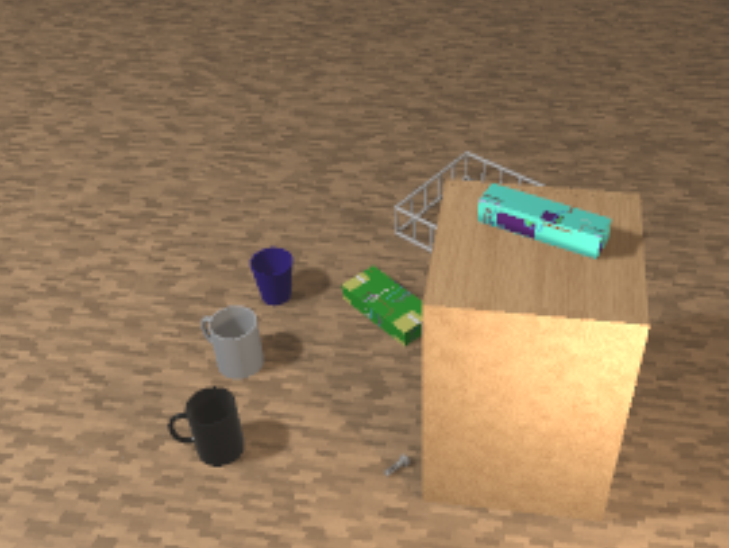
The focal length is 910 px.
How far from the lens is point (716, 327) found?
1732mm

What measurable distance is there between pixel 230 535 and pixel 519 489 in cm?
46.2

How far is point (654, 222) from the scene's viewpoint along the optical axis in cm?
197.5

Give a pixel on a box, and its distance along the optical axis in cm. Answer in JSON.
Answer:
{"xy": [544, 220], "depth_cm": 123.5}

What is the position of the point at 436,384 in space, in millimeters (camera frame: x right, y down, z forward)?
(104, 157, 1279)

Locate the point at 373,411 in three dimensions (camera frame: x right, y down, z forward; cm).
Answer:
(2.1, 24.6, 162.2)

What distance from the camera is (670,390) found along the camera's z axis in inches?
63.92

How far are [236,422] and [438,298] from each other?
1.637 feet

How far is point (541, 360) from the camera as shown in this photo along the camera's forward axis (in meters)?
1.209

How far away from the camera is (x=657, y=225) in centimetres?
196.8

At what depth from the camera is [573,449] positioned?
1.323 meters

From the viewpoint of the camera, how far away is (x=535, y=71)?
2469 mm

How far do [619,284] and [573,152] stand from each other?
105.3 centimetres

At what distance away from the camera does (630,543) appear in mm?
1399

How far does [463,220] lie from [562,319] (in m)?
0.233

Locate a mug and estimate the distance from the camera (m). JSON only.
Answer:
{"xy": [236, 352], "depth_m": 1.647}
